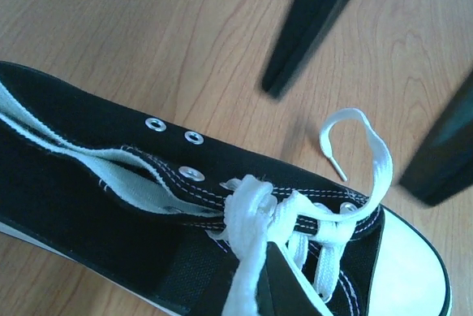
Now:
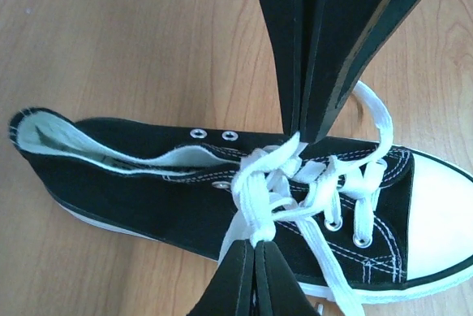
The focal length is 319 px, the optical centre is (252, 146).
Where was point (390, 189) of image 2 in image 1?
[358, 242]
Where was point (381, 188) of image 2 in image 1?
[351, 240]
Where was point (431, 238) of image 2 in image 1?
[390, 306]
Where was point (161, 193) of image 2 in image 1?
[86, 179]
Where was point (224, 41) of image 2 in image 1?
[205, 37]
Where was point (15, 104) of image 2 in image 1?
out of view
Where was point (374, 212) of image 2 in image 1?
[339, 264]
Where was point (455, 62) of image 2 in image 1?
[413, 136]
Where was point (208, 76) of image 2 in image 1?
[179, 66]
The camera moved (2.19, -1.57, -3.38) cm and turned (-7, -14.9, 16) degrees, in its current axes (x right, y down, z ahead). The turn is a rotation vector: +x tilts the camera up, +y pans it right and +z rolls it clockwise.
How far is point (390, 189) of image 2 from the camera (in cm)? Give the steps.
Match in image 1: (358, 242)
Lens distortion: small
Without the rotation = (358, 242) rotated by (7, 14.9, -16) degrees = (477, 163)
Disparity in x = 477 - 390 = 87 px
Pixels from centre = 477 - 252 = 225 px
Depth = (focal length × move right - pixels from centre × move ahead) / disparity = (319 × 2.19 - 225 × (-3.38)) / 87 = (698.61 - (-760.5)) / 87 = 1459.11 / 87 = 16.8 cm
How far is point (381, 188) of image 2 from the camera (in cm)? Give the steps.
Match in image 1: (351, 240)
Lens distortion: small
Without the rotation = (351, 240) rotated by (7, 14.9, -16) degrees = (468, 163)
Disparity in x = 468 - 381 = 87 px
Pixels from centre = 468 - 252 = 216 px
Depth = (focal length × move right - pixels from centre × move ahead) / disparity = (319 × 2.19 - 216 × (-3.38)) / 87 = (698.61 - (-730.08)) / 87 = 1428.69 / 87 = 16.4 cm
